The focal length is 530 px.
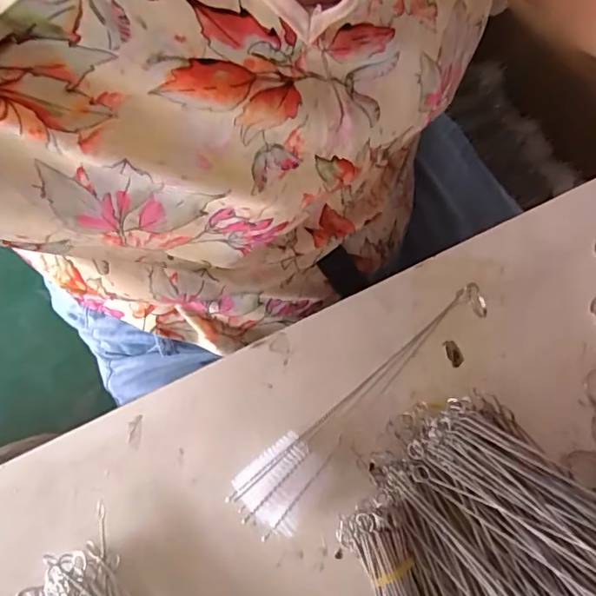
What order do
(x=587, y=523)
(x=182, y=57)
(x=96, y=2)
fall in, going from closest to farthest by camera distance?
(x=96, y=2)
(x=182, y=57)
(x=587, y=523)

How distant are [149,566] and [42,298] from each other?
38.12 inches

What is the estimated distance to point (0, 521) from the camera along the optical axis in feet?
1.066

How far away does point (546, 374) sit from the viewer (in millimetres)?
351

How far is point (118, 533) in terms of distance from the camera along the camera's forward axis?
31.5cm

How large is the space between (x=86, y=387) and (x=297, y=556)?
0.883 m

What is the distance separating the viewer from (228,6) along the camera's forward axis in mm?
187

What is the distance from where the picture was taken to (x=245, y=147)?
0.753 feet

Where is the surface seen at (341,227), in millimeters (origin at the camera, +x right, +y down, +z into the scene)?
(29, -46, 344)

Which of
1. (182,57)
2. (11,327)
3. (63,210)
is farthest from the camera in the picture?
(11,327)

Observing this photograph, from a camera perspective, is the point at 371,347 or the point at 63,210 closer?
the point at 63,210

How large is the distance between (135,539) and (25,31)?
10.78 inches

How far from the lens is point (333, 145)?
258 millimetres

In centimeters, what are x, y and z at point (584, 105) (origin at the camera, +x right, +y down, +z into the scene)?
(51.2, -34.4, 94.0)

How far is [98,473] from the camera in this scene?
33.1 centimetres

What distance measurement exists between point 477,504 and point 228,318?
204 millimetres

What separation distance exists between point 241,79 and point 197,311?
0.206 m

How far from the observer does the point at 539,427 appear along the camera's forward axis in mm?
338

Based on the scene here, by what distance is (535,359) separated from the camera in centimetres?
35.3

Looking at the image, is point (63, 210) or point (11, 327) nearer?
point (63, 210)

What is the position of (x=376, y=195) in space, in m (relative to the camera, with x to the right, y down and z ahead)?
(0.055, -0.072, 0.368)

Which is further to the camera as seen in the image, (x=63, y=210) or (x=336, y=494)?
(x=336, y=494)
